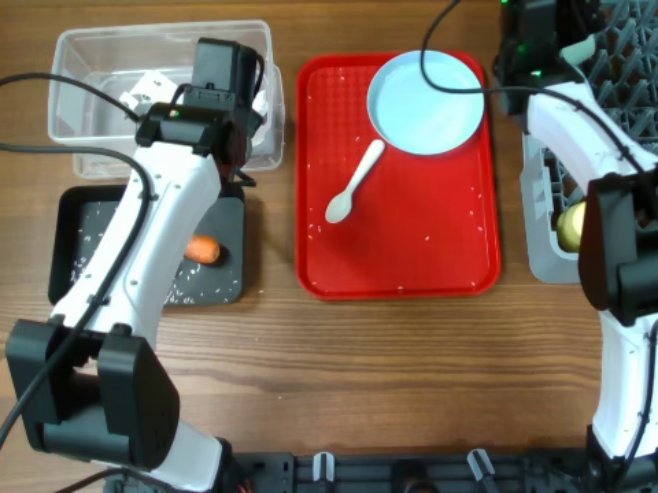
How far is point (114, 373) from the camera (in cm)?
41.1
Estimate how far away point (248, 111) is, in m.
0.750
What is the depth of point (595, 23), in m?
0.804
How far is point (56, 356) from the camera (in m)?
0.458
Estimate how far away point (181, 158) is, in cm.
51.6
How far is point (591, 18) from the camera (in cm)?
80.2
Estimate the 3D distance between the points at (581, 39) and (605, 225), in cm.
37.3
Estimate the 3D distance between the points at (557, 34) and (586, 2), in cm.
5.4
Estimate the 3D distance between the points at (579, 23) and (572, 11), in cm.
1.8
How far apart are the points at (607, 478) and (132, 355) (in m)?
0.535
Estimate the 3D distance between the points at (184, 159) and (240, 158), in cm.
8.2
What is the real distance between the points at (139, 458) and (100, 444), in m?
0.029
